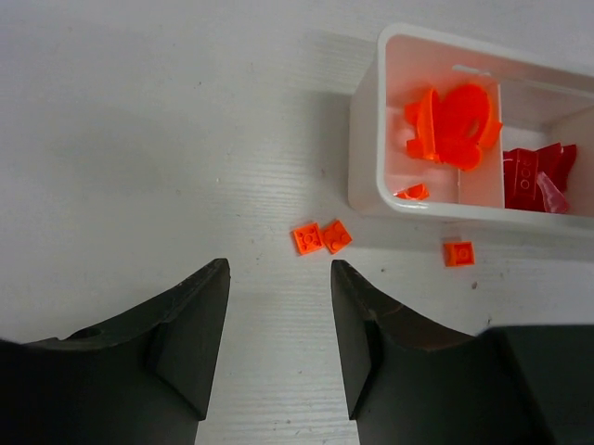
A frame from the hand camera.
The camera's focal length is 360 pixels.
Placing cropped thumbnails of the orange lego @ (335, 234) and the small orange brick @ (458, 252) side by side in their original left-to-right order, which would be at the right end, the small orange brick @ (458, 252) or the orange lego @ (335, 234)? the small orange brick
If the image were rotated 180 degrees in its own plane, which side of the small orange brick @ (458, 252) would the orange lego @ (335, 234) be on, left or right? right
